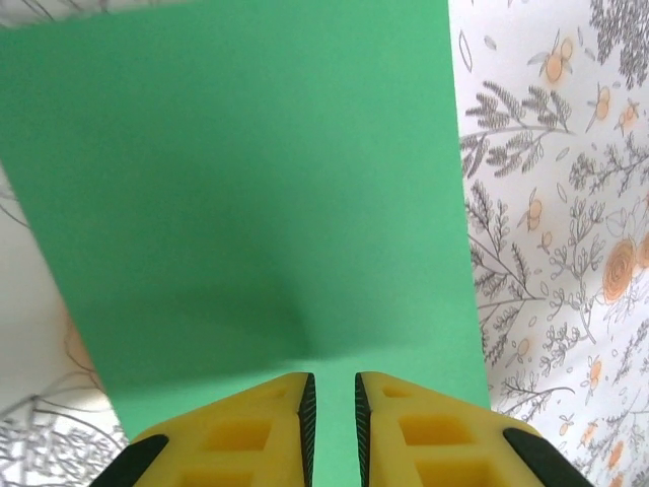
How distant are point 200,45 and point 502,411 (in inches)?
8.09

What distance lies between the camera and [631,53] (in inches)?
7.70

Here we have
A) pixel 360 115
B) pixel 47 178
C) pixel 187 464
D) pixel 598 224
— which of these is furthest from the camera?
pixel 598 224

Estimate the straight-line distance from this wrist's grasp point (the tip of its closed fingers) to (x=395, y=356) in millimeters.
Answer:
50

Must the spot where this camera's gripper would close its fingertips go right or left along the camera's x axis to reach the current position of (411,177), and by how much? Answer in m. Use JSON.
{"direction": "right", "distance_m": 0.025}

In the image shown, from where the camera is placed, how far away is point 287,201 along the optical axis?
10.8 centimetres

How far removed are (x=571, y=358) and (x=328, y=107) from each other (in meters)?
0.211

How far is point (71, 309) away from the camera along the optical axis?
0.291 ft

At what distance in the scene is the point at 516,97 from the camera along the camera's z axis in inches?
6.14

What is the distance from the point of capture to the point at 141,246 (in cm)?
9.3

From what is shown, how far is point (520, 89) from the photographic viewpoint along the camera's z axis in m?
0.156

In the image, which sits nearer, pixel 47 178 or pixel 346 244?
pixel 47 178

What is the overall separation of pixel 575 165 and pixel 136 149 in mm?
192

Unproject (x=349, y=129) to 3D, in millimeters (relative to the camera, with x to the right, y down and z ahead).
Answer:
(6, -33, 114)

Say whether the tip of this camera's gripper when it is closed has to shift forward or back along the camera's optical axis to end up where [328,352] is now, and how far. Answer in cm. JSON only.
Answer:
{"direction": "forward", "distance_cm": 3.0}

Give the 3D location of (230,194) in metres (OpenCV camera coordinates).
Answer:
(-0.025, -0.013, 0.100)

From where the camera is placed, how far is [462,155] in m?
0.146

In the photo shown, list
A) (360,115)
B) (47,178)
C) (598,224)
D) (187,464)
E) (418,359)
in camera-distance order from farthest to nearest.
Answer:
(598,224) > (418,359) > (360,115) > (47,178) > (187,464)

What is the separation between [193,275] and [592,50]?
19.8 cm

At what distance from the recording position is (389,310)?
0.133 m

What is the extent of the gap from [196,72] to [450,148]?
86 mm

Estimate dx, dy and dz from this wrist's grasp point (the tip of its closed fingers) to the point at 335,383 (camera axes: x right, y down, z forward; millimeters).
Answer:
(1, 11, 34)

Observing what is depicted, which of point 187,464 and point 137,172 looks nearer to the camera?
point 187,464

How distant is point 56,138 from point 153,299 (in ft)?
0.135

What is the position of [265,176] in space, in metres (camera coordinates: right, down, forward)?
(-0.016, -0.018, 0.103)

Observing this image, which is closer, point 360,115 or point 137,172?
point 137,172

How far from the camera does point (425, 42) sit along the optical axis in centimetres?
12.4
